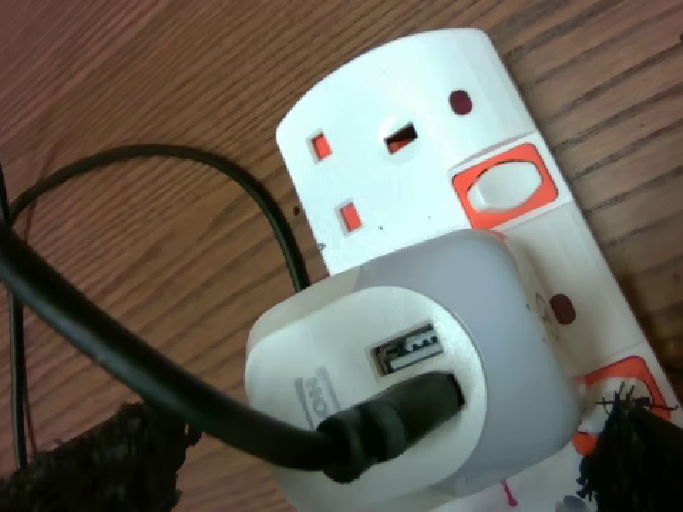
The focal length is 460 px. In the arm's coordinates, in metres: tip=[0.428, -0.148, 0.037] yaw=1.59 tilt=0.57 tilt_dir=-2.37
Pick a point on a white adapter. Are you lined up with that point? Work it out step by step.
White adapter: pixel (433, 310)
Going straight down, the gripper lands at: (395, 423)
Offset right in the image ≈ 0.011 m
Offset up in the image ≈ 0.025 m
Image right, in the arm's axes = (cos(yaw), sin(yaw)) = (cos(1.59), sin(1.59)) = (-0.019, 1.000)
Image up, in the arm's axes = (-sin(yaw), cos(yaw)) = (-1.000, -0.019)
Move = offset right · image right + offset up · image up = 0.011 · (-0.019, 1.000) + 0.025 · (-1.000, -0.019) = (-0.025, 0.011) m
Target = tip + move = (0.428, -0.148) + (-0.025, 0.011) = (0.403, -0.137) m
Length of the move = √((-0.025)² + 0.011²) = 0.027 m
Lined up (within 0.02 m)? 0.027 ≥ 0.02, so no
